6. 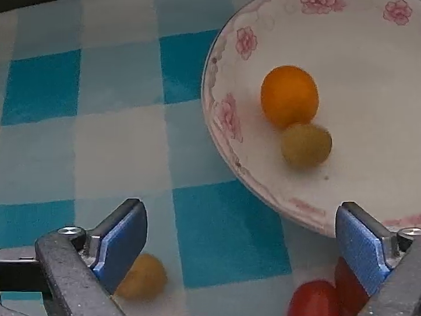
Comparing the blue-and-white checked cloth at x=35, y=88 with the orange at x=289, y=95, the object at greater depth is the blue-and-white checked cloth.
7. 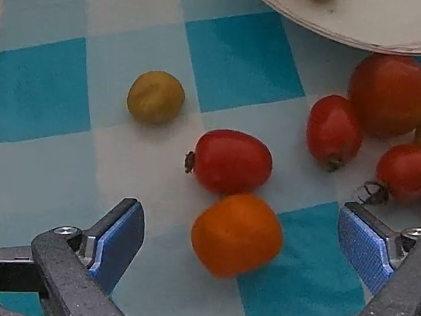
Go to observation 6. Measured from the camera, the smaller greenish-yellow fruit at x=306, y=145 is 22 centimeters away.
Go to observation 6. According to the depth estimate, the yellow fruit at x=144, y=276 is 19 centimeters from the camera.
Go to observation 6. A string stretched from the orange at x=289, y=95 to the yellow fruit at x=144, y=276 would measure 12 centimeters.
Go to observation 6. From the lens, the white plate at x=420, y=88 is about 27 centimeters away.
